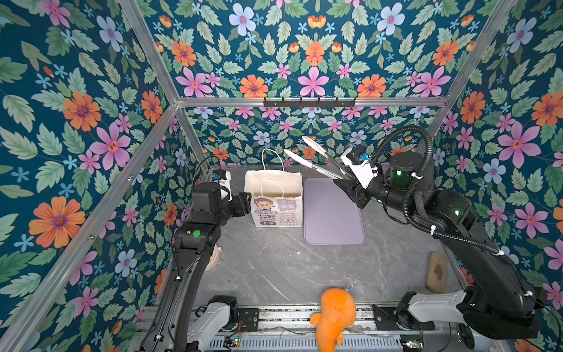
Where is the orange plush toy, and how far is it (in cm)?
(339, 311), 69.5 cm
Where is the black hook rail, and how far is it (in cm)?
(282, 103), 93.4 cm
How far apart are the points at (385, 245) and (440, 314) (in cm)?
39.3
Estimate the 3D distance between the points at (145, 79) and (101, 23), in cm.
18.6
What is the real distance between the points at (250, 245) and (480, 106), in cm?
105.8
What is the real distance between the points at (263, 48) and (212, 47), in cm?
18.8
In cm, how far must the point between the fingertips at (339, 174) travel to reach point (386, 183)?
14.3
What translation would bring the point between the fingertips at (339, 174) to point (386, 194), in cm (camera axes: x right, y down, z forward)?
7.5, 4.8, -12.5
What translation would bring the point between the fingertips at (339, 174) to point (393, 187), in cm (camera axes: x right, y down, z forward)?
7.6, 3.3, -15.7
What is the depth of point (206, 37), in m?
0.766
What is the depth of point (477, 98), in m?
0.814
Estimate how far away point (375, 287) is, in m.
0.829
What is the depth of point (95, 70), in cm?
60.3
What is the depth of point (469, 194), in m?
0.859
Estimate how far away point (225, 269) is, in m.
0.880
